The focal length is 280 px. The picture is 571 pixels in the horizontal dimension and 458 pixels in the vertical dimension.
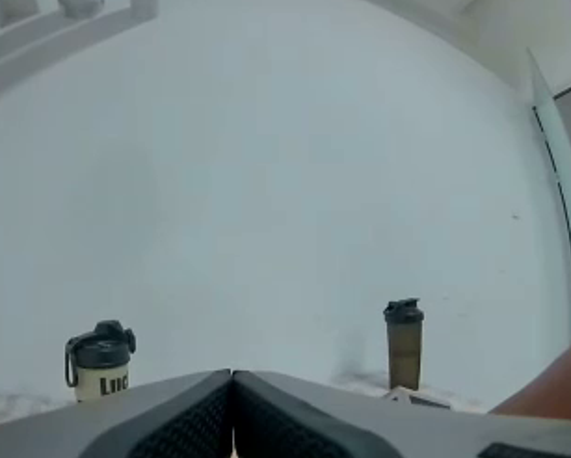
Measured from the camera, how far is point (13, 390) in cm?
42.2

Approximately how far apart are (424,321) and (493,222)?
0.74 metres

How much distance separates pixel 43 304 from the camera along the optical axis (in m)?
0.50

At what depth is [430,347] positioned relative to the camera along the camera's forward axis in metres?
0.95

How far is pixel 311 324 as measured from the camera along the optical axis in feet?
2.52

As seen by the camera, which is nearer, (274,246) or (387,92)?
(274,246)

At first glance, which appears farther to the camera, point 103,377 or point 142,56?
point 142,56

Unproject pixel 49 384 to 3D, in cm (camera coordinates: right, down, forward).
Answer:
(-53.3, 37.0, 46.5)

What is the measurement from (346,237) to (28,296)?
885 millimetres

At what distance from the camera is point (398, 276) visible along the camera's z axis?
93.9 cm

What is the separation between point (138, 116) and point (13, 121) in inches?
14.11

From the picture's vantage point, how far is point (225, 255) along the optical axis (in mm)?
706

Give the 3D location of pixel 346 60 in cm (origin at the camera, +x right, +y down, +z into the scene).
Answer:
(26.9, -69.1, 106.3)

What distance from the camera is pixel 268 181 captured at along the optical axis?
799 mm

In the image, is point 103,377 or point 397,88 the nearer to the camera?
point 103,377

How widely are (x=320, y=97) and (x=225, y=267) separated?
0.68 metres

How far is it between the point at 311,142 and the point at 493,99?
66.28 inches

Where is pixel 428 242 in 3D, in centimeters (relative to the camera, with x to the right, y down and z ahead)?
(54.7, 5.3, 103.7)

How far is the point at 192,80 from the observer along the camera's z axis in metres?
0.76

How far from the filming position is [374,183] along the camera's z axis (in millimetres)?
972

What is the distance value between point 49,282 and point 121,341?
0.35 m

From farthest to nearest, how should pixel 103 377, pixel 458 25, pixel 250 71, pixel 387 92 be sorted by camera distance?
pixel 458 25, pixel 387 92, pixel 250 71, pixel 103 377

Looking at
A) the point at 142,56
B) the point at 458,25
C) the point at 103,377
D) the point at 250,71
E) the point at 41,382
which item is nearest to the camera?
the point at 103,377
